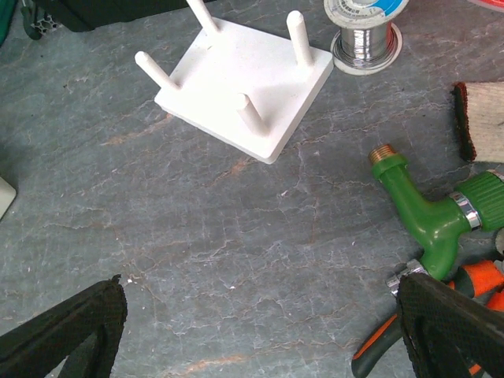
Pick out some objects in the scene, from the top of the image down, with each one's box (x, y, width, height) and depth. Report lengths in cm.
white plastic object: [139, 0, 194, 164], 30.2 cm
solder wire spool: [324, 0, 85, 76], 25.5 cm
wooden brush: [452, 83, 52, 80], 23.4 cm
green plastic valve: [369, 145, 135, 135], 20.1 cm
orange and black pliers: [351, 261, 153, 117], 19.9 cm

